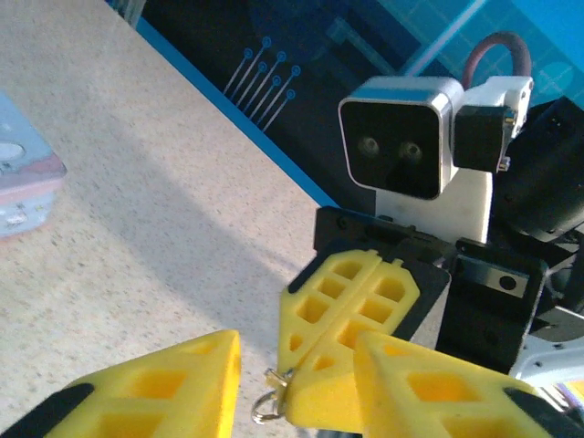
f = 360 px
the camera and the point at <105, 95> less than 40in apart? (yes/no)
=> Yes.
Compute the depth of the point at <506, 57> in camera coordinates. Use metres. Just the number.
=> 0.515
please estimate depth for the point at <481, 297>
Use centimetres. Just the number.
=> 14.7
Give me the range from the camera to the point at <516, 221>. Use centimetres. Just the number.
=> 18.9
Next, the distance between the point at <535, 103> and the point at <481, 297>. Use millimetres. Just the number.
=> 514
